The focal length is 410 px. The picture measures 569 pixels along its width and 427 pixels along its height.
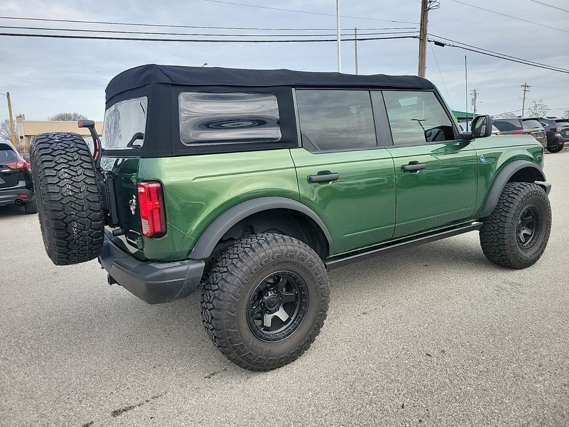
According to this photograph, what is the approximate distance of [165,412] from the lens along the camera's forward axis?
2268 mm

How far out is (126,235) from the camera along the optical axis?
270 cm

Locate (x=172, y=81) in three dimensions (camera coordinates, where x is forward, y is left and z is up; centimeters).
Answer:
(249, 67, 79)

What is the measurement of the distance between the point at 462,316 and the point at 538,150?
225 cm

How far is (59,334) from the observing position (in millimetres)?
3227

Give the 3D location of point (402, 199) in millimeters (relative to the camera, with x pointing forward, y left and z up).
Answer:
(3326, -945, 114)

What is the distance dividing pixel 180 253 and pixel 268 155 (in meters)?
0.86

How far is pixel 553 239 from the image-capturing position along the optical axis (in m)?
5.16

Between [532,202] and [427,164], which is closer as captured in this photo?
[427,164]

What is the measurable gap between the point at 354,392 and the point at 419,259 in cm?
257

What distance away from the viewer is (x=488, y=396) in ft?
7.45

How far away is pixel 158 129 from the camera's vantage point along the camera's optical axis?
2426mm

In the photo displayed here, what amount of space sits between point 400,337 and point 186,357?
150cm

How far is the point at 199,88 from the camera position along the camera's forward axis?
102 inches

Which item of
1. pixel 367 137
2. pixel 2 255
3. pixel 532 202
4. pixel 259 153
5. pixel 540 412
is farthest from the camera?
pixel 2 255

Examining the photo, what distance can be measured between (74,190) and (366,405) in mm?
2087

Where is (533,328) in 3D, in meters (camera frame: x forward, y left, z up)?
(2.99, -1.80, -0.83)

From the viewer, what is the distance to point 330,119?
3141 millimetres

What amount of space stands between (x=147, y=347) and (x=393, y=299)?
205cm

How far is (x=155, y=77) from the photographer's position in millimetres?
2475

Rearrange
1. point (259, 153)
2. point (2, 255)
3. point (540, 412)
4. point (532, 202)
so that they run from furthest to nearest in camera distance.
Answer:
point (2, 255)
point (532, 202)
point (259, 153)
point (540, 412)

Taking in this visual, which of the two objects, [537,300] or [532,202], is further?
[532,202]

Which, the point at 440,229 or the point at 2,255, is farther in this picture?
the point at 2,255
